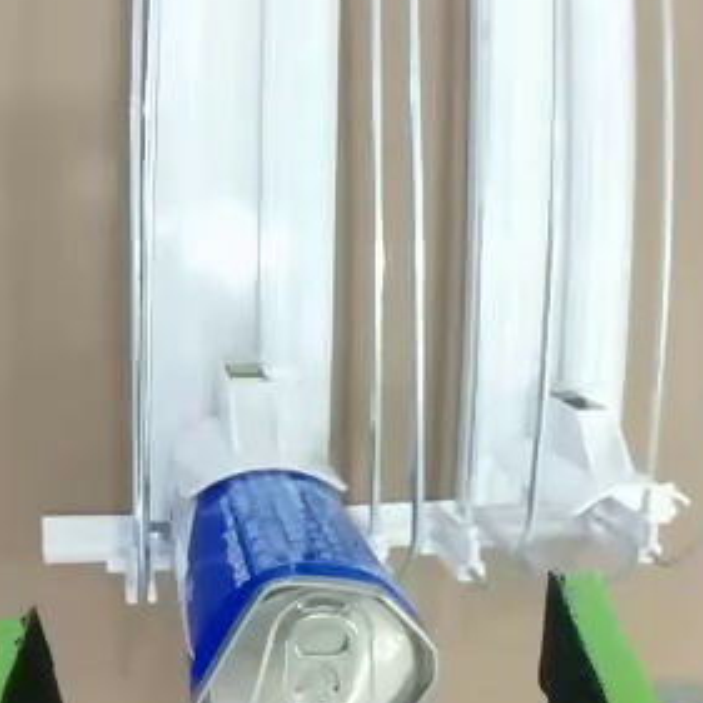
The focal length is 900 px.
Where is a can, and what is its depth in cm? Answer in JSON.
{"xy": [311, 646], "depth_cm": 18.1}
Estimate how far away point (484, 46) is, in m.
0.30
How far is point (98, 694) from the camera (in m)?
0.32
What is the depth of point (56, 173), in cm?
29.0
